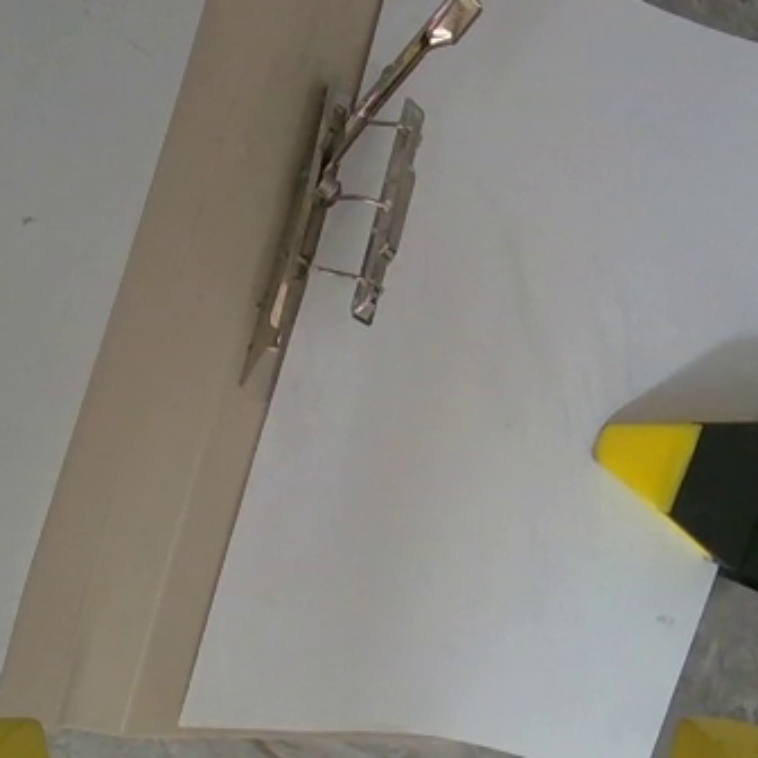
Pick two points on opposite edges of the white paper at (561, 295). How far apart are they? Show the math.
Real size ≈ 31.8 cm
Edge pixels: (437, 733), (644, 6)
Size in pixels = sqrt((644 - 437)^2 + (733 - 6)^2) = 756 px
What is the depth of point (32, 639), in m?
0.232
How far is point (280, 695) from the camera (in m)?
0.293
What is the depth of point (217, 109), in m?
0.249
